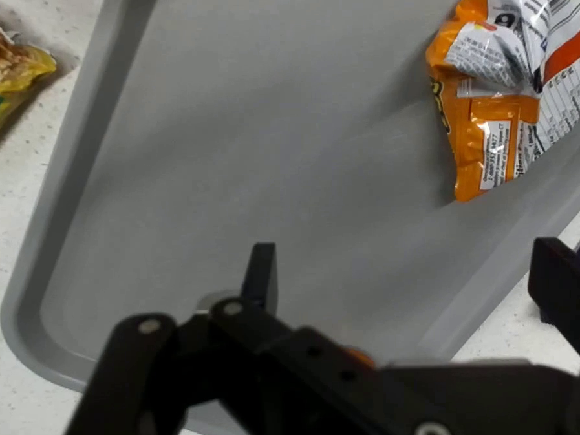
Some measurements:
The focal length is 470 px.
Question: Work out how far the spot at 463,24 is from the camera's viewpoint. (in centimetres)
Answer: 22.7cm from the camera.

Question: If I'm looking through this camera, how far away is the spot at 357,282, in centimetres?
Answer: Depth: 34.0cm.

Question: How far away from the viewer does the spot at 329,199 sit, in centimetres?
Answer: The camera is 31.1cm from the spot at 329,199.

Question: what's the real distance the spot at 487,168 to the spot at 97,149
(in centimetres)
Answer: Roughly 23.5cm.

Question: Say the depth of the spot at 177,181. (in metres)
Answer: Looks like 0.308m.

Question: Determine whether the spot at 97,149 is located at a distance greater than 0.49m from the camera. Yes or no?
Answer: no

